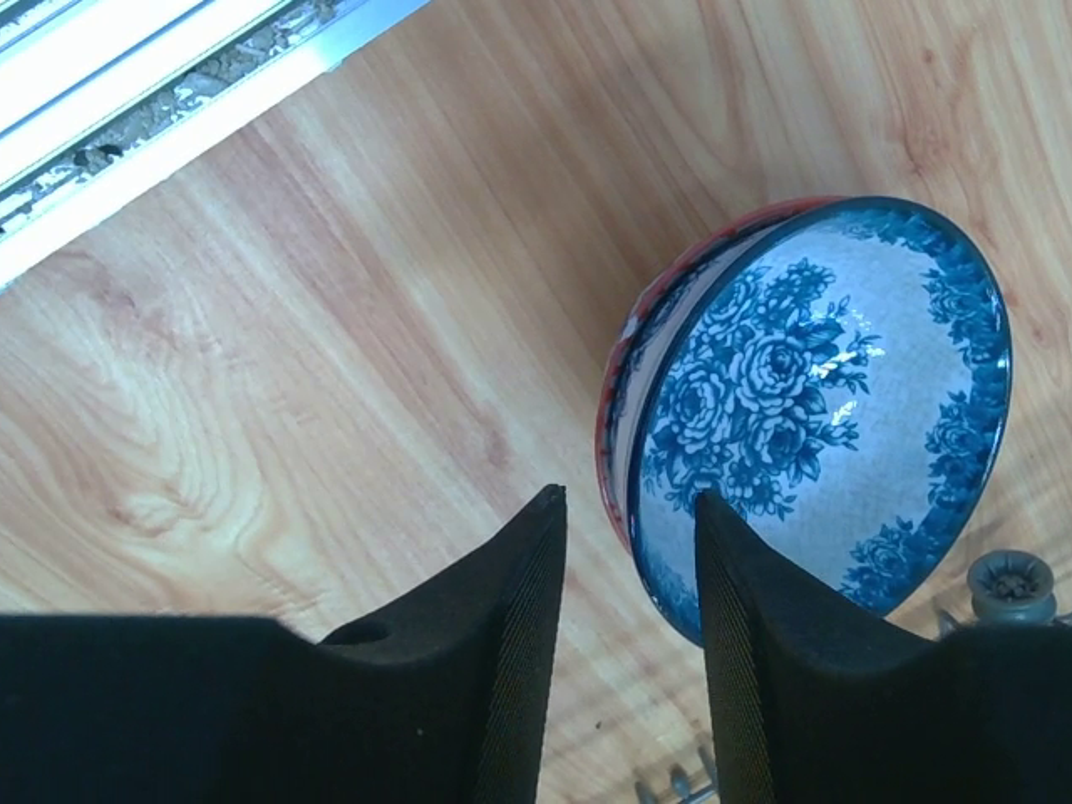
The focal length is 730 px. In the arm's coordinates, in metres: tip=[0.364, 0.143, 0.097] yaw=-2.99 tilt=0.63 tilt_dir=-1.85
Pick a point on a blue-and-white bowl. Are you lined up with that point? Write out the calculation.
Blue-and-white bowl: at (828, 392)
Spot straight below the gripper: (553, 387)
Gap right in the picture ≈ 0.057 m
Gap up in the picture ≈ 0.014 m
Picture right, in the arm's axes = (cos(yaw), sin(yaw)) = (cos(-2.99), sin(-2.99)) = (-0.989, -0.151)
Picture up, in the arm's axes = (-sin(yaw), cos(yaw)) = (0.151, -0.989)
Move = gap right * picture right + gap up * picture up = 0.057 * (-0.989, -0.151) + 0.014 * (0.151, -0.989) = (-0.054, -0.022) m
Target = tip + move = (0.364, 0.143) + (-0.054, -0.022) = (0.310, 0.121) m
Length of the move = sqrt((-0.054)^2 + (-0.022)^2) = 0.058 m
Lined up (within 0.02 m)? 0.058 >= 0.02, so no
